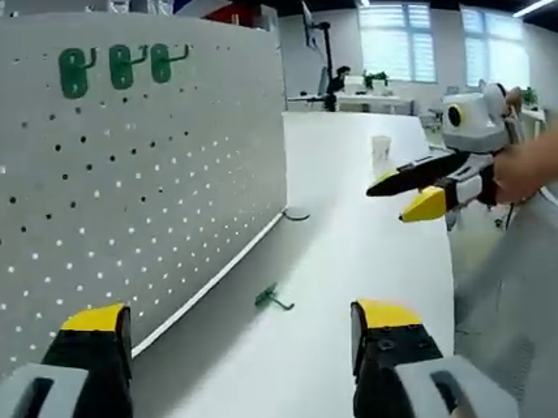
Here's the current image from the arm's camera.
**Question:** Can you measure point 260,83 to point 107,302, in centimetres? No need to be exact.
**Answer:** 39

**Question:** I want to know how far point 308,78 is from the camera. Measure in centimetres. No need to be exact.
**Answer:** 503

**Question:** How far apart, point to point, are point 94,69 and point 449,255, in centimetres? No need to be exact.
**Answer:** 56

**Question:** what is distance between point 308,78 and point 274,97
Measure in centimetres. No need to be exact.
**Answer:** 516

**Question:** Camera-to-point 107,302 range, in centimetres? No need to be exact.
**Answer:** 23

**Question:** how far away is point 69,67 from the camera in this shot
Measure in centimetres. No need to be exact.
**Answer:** 15

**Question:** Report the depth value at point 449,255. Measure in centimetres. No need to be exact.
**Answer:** 42

